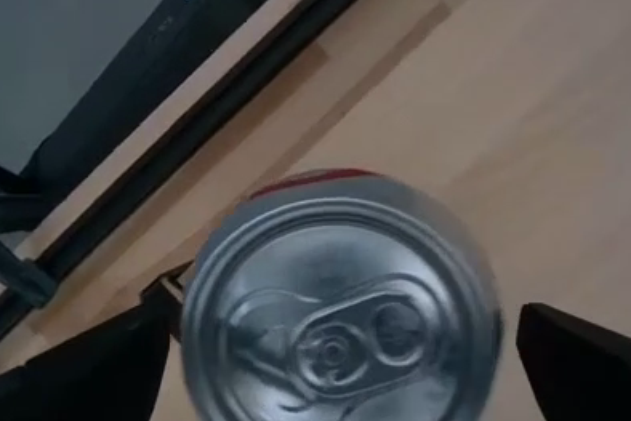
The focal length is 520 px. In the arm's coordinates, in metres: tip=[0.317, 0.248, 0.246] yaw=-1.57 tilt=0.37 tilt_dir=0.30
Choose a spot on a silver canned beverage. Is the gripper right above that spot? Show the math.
Silver canned beverage: at (341, 328)
Spot straight below the gripper: (349, 329)
Error right in the picture ≈ -0.001 m
Error up in the picture ≈ 0.004 m
Picture right, in the arm's axes = (cos(yaw), sin(yaw)) = (cos(-1.57), sin(-1.57)) = (0.001, -1.000)
Picture up, in the arm's axes = (-sin(yaw), cos(yaw)) = (1.000, 0.001)
Move = error right × picture right + error up × picture up = -0.001 × (0.001, -1.000) + 0.004 × (1.000, 0.001) = (0.004, 0.001) m
Goal = tip + move = (0.317, 0.248) + (0.004, 0.001) = (0.321, 0.249) m
Length of the move = √(0.004² + 0.001²) = 0.004 m
Lined up (within 0.02 m)? 0.004 < 0.02, so yes
